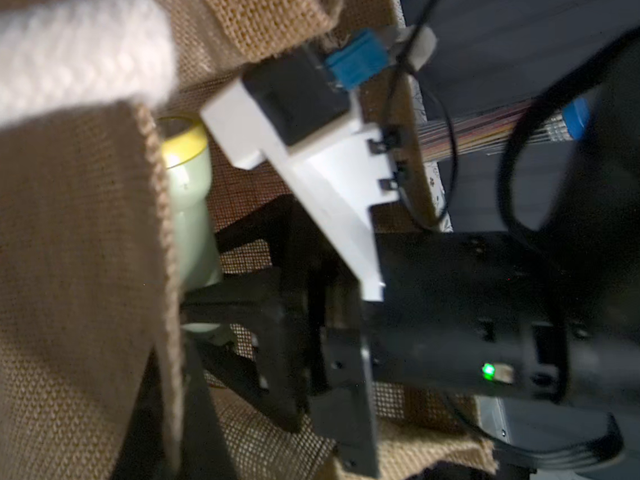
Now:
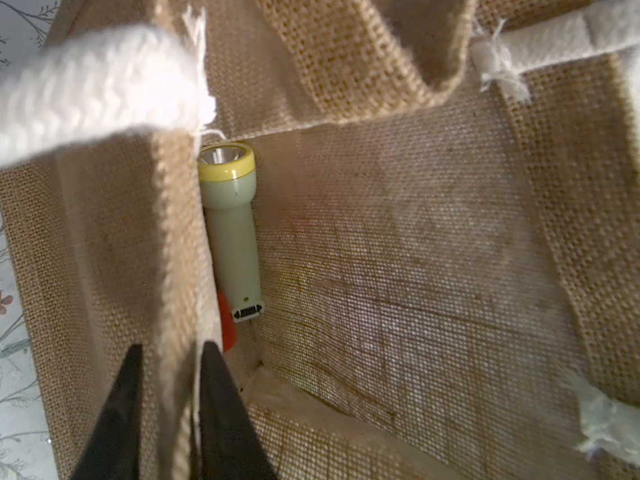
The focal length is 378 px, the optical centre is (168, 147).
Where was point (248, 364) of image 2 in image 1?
hidden
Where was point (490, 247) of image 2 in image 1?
hidden
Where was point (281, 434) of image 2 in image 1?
hidden
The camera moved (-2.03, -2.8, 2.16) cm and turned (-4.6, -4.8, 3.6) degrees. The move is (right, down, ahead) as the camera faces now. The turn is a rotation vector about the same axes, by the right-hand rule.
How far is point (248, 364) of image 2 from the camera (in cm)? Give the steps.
Match in image 1: hidden, so can't triangulate
Depth by eye ~ 27.4 cm
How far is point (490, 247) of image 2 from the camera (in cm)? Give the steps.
Match in image 1: hidden, so can't triangulate
Depth by eye ~ 15.5 cm
